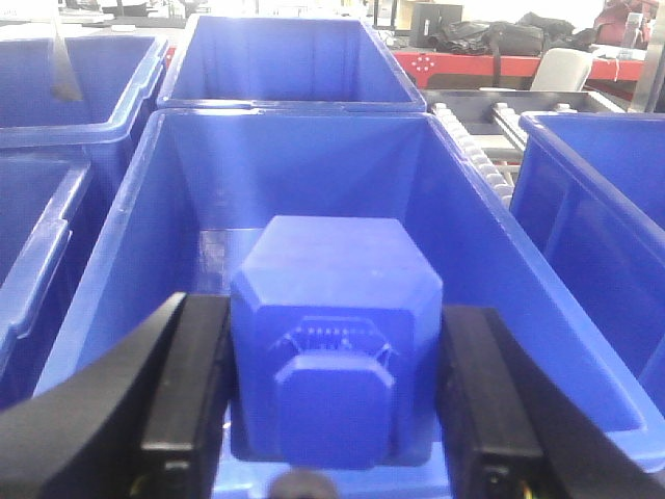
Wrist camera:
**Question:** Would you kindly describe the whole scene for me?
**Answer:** Dark gripper fingers hold a faceted orange and blue object in front of an open blue bin. More blue bins stand around it, and a track with pale rollers is partly visible to the right. In the background there is a red surface with dark bags or similar items on it, in a brightly lit space.

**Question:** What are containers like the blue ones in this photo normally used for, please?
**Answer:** Storing, sorting or carrying items.

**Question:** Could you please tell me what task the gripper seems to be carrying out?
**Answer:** The gripper seems to be holding an orange and blue object over an open blue bin, either picking it up or placing it.

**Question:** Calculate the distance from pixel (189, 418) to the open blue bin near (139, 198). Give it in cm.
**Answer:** 40.8

